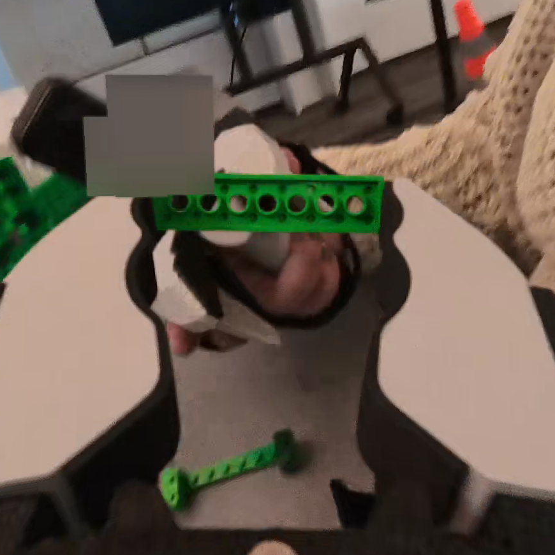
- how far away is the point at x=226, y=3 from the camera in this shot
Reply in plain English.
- From the lens, the point at x=226, y=3 is about 2598 mm away.
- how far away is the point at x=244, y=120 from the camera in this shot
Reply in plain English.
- From the lens, the point at x=244, y=120 is about 210 mm away.
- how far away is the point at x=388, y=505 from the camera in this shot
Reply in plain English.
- From the lens, the point at x=388, y=505 is about 63 mm away.
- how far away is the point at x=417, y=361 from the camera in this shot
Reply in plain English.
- From the lens, the point at x=417, y=361 is about 79 mm away.
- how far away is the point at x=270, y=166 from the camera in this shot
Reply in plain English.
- From the lens, the point at x=270, y=166 is about 171 mm away.
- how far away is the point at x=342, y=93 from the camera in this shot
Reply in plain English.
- From the lens, the point at x=342, y=93 is about 3355 mm away.
